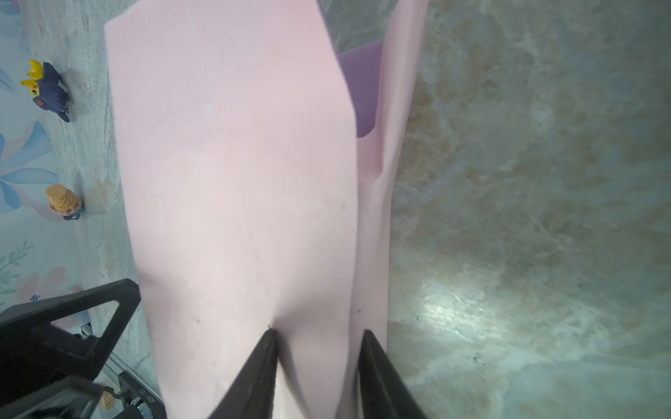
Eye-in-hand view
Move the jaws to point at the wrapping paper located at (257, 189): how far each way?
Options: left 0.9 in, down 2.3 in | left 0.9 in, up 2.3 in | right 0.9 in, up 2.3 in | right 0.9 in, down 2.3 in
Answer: left 0.9 in, up 2.3 in
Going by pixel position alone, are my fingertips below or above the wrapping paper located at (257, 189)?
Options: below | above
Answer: below
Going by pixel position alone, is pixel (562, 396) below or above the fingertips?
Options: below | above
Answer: below
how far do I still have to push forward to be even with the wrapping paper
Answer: 0.4 in
